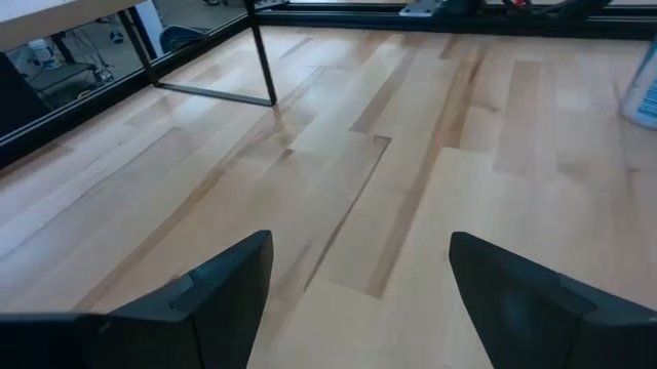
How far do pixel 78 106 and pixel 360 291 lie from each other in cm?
40.8

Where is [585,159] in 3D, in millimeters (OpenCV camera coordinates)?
(198, -22, 256)

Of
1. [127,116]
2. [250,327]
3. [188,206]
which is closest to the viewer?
[250,327]

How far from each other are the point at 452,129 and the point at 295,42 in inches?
12.76

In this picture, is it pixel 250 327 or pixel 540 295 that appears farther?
pixel 250 327

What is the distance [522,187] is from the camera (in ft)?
0.795

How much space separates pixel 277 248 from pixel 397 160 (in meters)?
0.126

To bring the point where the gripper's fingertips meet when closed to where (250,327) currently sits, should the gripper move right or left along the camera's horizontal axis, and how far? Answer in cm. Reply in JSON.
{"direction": "left", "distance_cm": 3.1}

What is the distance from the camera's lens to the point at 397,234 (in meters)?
0.224

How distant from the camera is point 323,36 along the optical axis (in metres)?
0.525

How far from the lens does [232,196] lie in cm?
27.0

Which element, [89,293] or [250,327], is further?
[89,293]

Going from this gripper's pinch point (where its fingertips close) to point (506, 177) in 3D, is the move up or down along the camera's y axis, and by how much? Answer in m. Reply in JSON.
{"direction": "up", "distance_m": 0.027}

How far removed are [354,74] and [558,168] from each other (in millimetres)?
251

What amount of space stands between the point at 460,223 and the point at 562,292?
164mm

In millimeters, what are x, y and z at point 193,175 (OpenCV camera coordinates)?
(-124, -11, 297)

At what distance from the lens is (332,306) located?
19.0 cm

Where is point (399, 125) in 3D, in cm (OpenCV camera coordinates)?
(6.6, -6.0, 31.9)

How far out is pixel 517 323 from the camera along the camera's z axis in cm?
7.3

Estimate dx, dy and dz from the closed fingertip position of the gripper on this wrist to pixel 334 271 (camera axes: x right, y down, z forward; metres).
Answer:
(-0.008, 0.033, 0.099)

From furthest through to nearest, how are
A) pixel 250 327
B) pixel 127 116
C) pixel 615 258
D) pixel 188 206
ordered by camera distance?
pixel 127 116, pixel 188 206, pixel 615 258, pixel 250 327

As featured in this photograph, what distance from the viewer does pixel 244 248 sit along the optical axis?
0.090m

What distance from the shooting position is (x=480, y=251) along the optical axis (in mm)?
88

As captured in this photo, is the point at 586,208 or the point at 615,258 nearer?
the point at 615,258

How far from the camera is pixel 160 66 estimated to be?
47.0cm

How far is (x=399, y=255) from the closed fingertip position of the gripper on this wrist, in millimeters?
110

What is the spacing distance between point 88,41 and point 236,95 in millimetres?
3723
